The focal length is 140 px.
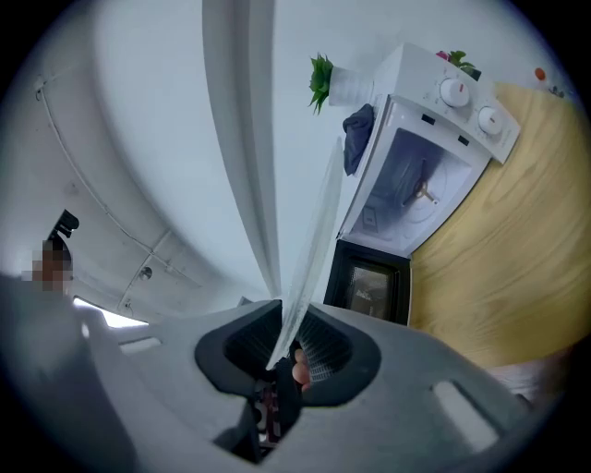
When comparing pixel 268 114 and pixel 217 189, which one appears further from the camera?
pixel 217 189

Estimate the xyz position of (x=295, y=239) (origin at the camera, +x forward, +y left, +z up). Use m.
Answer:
(1.057, -0.008, -0.031)

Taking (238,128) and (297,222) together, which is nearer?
(238,128)

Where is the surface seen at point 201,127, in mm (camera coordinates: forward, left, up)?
(394, 356, 412)

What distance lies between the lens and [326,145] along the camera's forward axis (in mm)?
475

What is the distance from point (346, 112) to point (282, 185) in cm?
44.3

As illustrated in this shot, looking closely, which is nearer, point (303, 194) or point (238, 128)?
point (238, 128)

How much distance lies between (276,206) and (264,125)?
0.455 meters

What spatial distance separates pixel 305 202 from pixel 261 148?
350 millimetres

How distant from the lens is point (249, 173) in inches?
24.88

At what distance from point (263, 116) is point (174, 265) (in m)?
2.419

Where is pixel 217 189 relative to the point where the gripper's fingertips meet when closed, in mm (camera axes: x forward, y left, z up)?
(551, 399, 294)

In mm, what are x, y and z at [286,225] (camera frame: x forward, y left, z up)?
(961, 57, 68)

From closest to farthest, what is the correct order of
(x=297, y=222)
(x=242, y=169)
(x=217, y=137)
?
1. (x=217, y=137)
2. (x=242, y=169)
3. (x=297, y=222)

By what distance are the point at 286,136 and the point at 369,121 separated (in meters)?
0.404

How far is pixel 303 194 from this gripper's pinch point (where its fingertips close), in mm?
655

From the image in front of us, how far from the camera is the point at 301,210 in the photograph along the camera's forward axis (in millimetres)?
796

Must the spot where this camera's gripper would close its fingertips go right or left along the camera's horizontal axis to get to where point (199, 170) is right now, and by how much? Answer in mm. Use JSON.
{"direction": "left", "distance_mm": 468}

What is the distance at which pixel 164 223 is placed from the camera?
1506 mm

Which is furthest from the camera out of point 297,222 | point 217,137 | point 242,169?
point 297,222

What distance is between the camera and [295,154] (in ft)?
1.797

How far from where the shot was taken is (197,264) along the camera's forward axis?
7.469 ft

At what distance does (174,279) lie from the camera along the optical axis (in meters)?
1.904

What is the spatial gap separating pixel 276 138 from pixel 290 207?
386 mm

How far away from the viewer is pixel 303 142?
0.496m

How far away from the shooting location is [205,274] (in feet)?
8.330
